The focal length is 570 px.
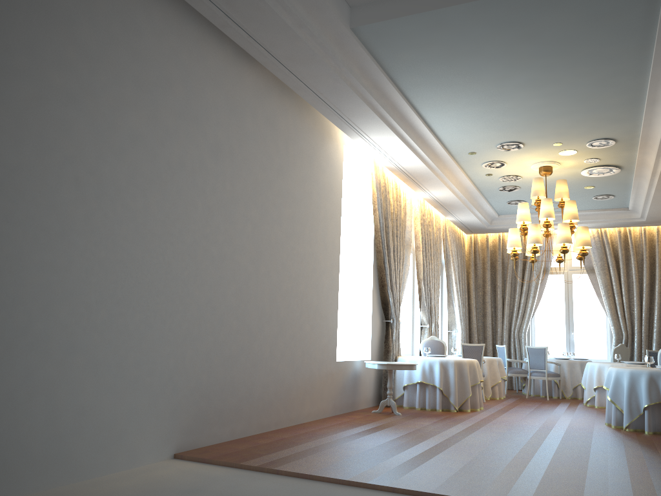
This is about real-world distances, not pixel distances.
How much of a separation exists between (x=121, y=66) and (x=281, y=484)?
11.8 ft

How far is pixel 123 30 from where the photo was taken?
4.80 meters

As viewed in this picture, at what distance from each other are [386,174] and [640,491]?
6.85m

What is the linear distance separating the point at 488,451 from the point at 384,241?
4.62 m

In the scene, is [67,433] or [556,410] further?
[556,410]

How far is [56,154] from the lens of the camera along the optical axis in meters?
4.16

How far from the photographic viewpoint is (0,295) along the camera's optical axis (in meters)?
3.74

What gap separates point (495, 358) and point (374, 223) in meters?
4.34

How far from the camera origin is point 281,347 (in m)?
6.94

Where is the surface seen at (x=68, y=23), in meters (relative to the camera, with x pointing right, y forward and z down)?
(-1.96, 4.30, -1.68)

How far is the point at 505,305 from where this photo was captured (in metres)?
14.8

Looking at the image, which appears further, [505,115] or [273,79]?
[505,115]

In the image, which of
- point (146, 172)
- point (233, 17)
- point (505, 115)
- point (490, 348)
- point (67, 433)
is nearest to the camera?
point (67, 433)

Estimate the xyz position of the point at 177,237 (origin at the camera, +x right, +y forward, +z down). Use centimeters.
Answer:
(-142, 532, -10)

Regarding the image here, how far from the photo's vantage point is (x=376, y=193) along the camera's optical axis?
997 cm

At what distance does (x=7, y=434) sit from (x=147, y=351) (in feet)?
4.37

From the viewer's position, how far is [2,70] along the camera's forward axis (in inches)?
150

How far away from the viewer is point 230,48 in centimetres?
620

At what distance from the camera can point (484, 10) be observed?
563cm

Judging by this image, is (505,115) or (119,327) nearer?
(119,327)

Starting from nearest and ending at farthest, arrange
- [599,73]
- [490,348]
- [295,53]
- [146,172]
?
[146,172] → [295,53] → [599,73] → [490,348]

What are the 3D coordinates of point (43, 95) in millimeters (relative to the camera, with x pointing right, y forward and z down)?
(-2045, 4079, -1088)

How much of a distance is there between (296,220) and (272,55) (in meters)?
2.12
